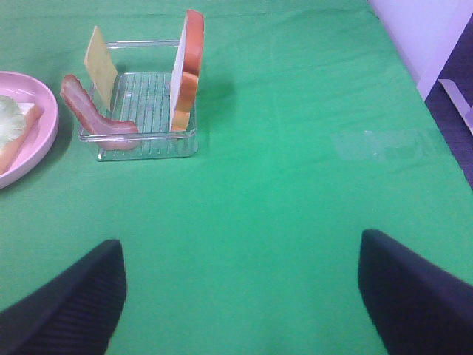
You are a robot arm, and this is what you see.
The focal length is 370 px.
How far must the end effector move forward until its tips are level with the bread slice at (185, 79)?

312 millimeters

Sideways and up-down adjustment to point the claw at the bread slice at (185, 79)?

left: 50 millimeters; up: 15 millimeters

